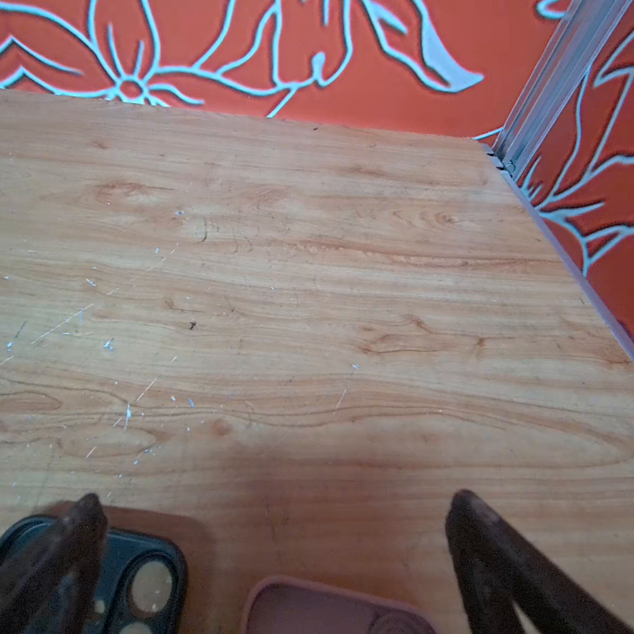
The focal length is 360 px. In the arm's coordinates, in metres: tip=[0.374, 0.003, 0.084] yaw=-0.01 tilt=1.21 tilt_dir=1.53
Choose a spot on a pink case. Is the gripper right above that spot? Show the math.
Pink case: at (331, 609)
Where the gripper would land: (267, 563)
Error right in the image ≈ 0.025 m
Error up in the image ≈ -0.014 m
Image right, in the arm's axes = (cos(yaw), sin(yaw)) = (cos(-0.01), sin(-0.01)) = (1.000, -0.010)
Image up, in the arm's axes = (-sin(yaw), cos(yaw)) = (0.010, 1.000)
Move = error right · image right + error up · image up = 0.025 · (1.000, -0.010) + (-0.014) · (0.010, 1.000) = (0.025, -0.014) m
Goal = tip + move = (0.374, 0.003) + (0.025, -0.014) = (0.399, -0.011) m
Distance to move = √(0.025² + (-0.014)²) = 0.029 m
Lined up (within 0.02 m)? 0.029 ≥ 0.02, so no
